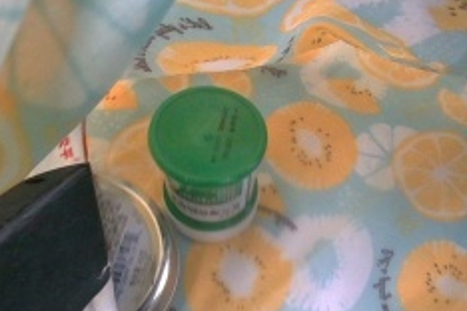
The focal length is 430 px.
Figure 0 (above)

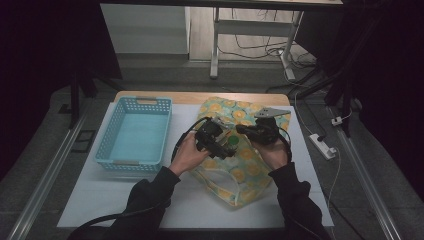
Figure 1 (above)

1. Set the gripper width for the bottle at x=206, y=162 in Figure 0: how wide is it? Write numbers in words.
Thirty-five millimetres
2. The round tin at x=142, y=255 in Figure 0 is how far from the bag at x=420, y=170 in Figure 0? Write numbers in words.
One hundred thirty-five millimetres
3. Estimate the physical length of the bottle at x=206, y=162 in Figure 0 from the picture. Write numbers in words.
Sixty-two millimetres
